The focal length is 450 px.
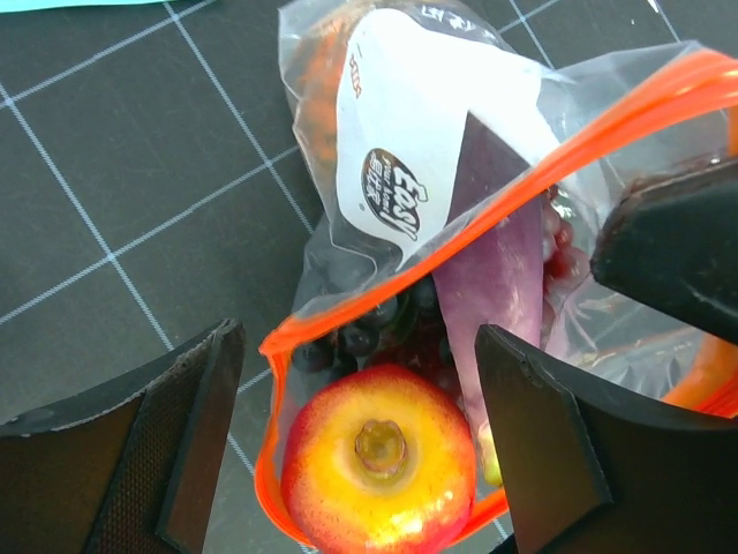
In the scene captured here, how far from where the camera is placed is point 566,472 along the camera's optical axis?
0.276 ft

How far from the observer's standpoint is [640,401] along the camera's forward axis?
0.083 meters

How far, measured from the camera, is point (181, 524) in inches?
3.88

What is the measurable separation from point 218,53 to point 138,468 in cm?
27.4

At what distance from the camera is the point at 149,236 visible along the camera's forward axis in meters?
0.270

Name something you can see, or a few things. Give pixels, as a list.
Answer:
- grapes [346,335]
- red-yellow apple [377,473]
- zipper [486,222]
- zip-top bag [403,150]

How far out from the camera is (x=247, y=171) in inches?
11.07

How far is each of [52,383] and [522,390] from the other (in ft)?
0.877

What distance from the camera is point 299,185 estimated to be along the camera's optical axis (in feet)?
0.937

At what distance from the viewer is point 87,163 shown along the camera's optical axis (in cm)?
26.7

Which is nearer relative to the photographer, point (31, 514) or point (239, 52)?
point (31, 514)

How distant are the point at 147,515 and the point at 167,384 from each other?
0.024m

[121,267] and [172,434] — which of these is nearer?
[172,434]

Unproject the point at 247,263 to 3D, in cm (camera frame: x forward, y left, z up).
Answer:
(27.8, 7.5, 1.0)

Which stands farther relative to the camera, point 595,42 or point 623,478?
point 595,42

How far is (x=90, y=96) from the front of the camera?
27.0 centimetres

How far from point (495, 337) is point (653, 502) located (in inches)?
2.74

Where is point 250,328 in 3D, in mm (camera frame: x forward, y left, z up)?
(276, 73, -30)
